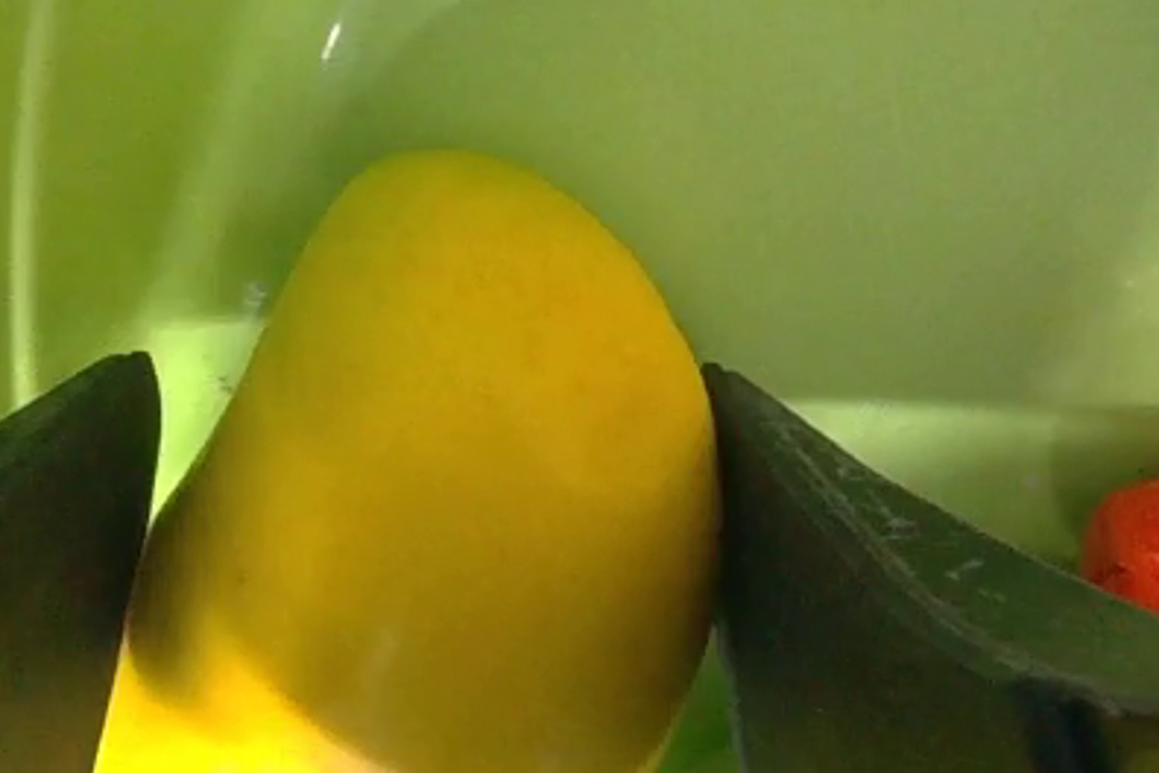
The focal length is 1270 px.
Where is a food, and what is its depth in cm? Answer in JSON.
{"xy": [425, 578], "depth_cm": 11.1}
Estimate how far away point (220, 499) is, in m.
0.119
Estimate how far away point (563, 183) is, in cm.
14.3
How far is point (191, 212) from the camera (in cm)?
14.4
